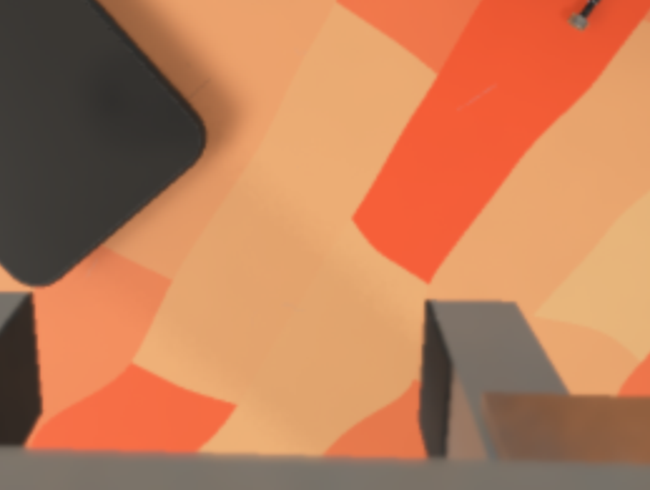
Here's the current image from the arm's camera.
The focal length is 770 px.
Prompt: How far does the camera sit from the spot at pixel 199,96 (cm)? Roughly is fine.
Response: It's 23 cm away.

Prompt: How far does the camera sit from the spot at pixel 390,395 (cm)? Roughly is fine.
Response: It's 27 cm away.

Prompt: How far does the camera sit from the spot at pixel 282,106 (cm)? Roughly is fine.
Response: It's 23 cm away.

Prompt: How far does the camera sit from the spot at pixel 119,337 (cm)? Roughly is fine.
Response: It's 25 cm away.

